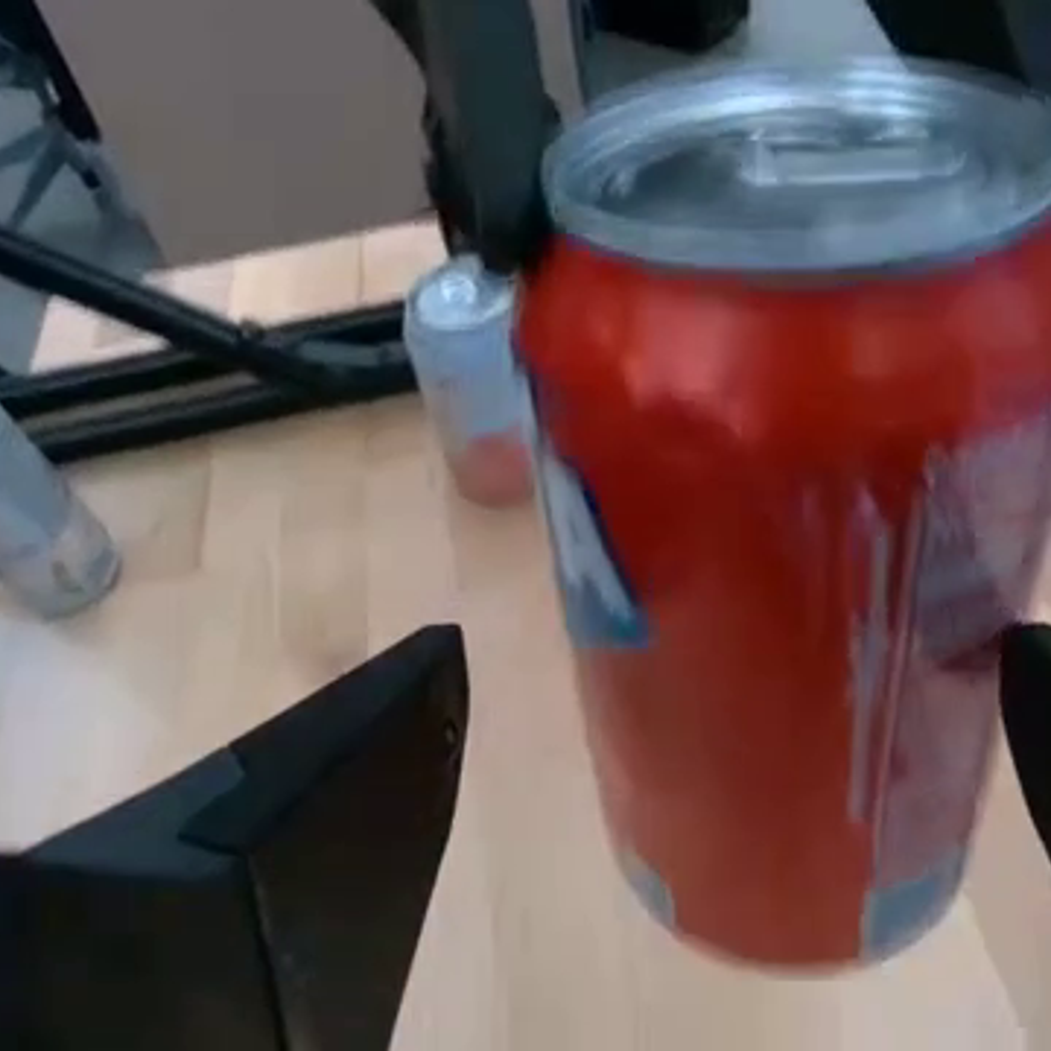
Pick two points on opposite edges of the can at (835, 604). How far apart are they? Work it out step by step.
Real size ≈ 11.5 cm
Endpoints: (785, 63), (868, 961)
Size in the image = √((868 − 785)² + (961 − 63)²) = 902 px
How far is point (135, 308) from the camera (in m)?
0.522
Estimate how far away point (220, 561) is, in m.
0.527
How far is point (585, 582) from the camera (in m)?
0.104
